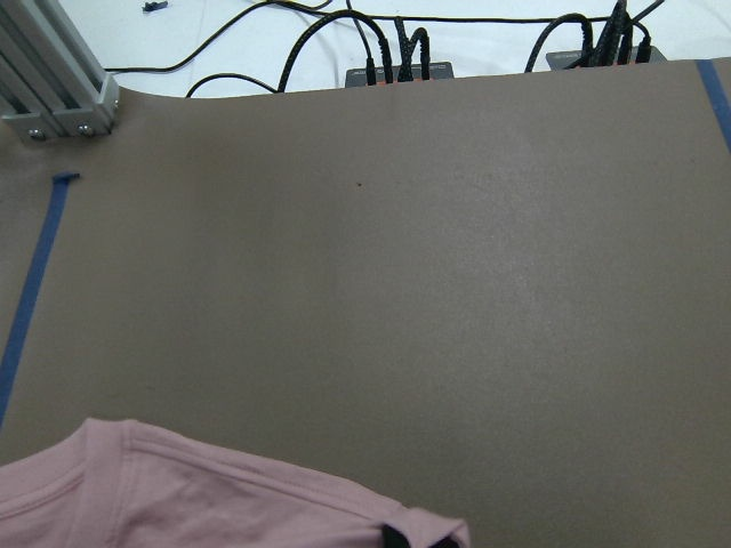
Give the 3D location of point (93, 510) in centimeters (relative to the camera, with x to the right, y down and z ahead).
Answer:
(-12.4, 10.8, 23.9)

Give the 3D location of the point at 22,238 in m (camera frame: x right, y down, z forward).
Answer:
(-0.204, -0.020, 0.312)

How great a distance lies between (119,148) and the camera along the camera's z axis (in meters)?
0.337

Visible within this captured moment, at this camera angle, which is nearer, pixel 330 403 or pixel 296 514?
pixel 296 514

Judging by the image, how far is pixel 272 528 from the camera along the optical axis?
9.01 inches

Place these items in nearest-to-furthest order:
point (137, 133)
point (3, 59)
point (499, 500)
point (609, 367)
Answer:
point (499, 500), point (609, 367), point (3, 59), point (137, 133)

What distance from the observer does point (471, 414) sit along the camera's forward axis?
245mm

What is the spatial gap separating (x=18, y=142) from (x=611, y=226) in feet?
1.216

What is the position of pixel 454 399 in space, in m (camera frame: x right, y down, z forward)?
(0.041, 0.060, 0.249)

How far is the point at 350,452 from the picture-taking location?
0.793 feet

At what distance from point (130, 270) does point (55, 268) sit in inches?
1.78

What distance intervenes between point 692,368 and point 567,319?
0.194 ft

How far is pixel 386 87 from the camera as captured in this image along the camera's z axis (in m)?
0.344

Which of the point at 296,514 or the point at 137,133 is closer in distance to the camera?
the point at 296,514

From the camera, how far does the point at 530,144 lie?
313mm

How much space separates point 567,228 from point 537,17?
0.316 metres

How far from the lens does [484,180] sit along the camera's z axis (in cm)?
30.4

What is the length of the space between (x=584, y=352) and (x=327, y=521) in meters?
0.142

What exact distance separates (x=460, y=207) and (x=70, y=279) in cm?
22.3

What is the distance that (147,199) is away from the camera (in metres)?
0.317

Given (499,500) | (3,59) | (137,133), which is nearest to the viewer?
(499,500)

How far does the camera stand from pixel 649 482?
226 mm

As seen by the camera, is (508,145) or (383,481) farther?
(508,145)
